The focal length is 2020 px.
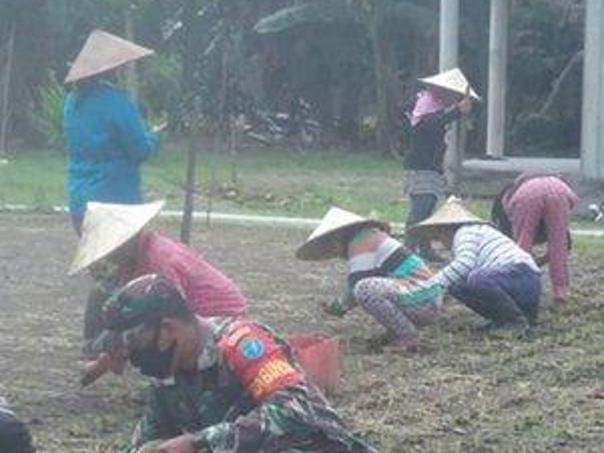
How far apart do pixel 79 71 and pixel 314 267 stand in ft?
15.7

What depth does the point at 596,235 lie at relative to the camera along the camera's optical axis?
1693 cm

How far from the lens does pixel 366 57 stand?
94.6 ft

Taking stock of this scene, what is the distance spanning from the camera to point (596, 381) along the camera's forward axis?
9.69 meters

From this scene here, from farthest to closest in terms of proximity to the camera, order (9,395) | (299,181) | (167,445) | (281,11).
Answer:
(281,11)
(299,181)
(9,395)
(167,445)

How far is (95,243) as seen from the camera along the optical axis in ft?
25.7

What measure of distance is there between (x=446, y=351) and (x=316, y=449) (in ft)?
16.6

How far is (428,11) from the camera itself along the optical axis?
89.7ft

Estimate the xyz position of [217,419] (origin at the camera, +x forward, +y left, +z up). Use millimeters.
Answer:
(5734, 240, -551)

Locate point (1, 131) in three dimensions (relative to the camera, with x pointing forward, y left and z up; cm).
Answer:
(2802, 418, 132)

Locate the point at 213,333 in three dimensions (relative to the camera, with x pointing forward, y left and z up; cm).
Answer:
(565, 25, -30)

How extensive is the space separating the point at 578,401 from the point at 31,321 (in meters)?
3.84

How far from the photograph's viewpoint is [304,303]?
12.5m

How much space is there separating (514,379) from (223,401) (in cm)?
425

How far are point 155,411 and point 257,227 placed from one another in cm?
1189

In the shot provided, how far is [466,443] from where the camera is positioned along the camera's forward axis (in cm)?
818

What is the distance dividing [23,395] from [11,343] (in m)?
1.60

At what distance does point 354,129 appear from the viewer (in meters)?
29.6

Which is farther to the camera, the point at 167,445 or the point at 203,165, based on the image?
the point at 203,165

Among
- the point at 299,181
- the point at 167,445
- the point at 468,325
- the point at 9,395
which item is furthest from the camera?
the point at 299,181

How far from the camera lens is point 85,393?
9.34m

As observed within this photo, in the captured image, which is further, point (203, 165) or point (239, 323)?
point (203, 165)

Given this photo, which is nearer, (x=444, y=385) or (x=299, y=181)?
(x=444, y=385)
